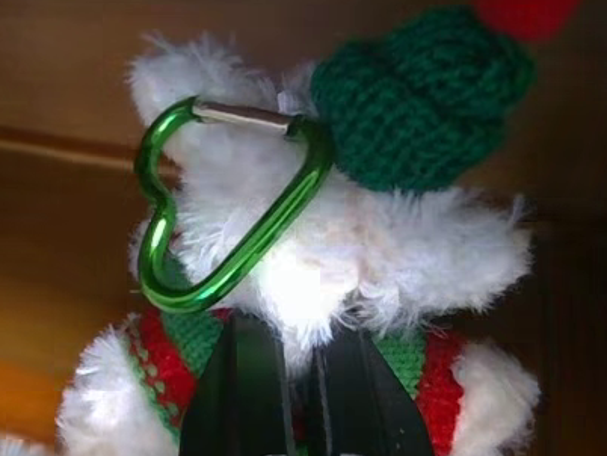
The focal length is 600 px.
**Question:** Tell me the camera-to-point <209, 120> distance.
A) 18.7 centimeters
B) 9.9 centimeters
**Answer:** B)

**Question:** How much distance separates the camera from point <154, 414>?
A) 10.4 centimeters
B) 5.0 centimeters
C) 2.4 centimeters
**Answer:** A)

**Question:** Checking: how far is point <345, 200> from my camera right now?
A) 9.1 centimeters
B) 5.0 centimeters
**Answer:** A)

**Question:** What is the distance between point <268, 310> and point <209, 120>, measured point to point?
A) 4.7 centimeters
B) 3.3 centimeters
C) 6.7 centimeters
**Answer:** B)

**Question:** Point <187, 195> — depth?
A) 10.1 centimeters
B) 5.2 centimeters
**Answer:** A)

